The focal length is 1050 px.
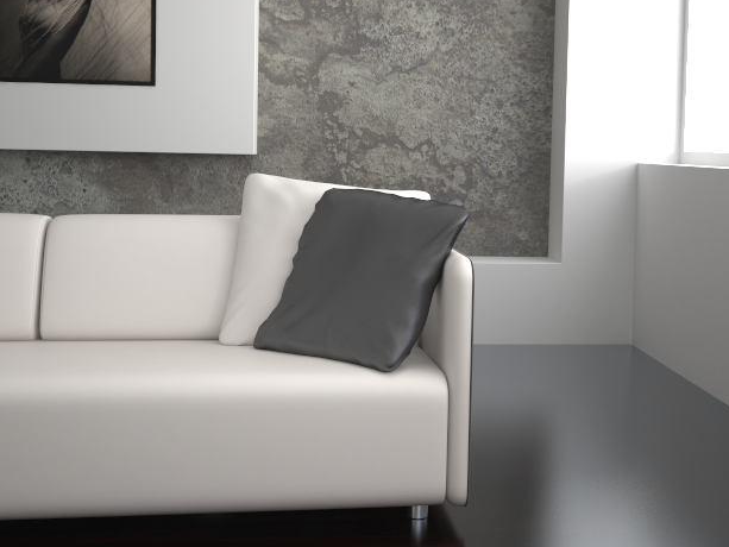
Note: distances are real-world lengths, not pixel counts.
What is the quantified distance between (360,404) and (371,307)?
27 cm

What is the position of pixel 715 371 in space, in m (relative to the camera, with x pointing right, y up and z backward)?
(1.34, -0.37, -3.94)

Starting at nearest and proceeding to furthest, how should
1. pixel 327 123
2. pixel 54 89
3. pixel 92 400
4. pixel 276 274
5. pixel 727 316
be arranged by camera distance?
pixel 92 400 < pixel 276 274 < pixel 727 316 < pixel 54 89 < pixel 327 123

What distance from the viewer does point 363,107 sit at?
16.6 ft

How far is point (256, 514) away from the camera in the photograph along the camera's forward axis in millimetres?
2691

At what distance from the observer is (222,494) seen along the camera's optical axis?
2498 millimetres

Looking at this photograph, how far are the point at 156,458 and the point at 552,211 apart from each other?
3.07m

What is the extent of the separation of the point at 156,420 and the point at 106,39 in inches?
106

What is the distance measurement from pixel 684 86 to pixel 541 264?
108 centimetres

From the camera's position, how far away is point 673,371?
14.4 ft

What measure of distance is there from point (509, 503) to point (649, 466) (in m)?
0.56

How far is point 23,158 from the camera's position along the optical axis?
5013mm

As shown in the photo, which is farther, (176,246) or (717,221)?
(717,221)

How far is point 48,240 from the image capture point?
119 inches

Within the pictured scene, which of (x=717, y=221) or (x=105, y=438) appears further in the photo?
(x=717, y=221)

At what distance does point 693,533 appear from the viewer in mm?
2558

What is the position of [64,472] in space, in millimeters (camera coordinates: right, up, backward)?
(-674, -447, -2456)

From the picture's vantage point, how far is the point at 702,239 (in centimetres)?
406

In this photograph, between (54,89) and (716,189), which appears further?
(54,89)

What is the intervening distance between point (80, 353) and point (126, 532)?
48 centimetres

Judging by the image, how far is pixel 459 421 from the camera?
2535 millimetres

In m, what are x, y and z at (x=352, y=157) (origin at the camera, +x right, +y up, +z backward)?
(-0.06, 0.57, -5.09)

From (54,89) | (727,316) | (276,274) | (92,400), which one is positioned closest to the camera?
(92,400)
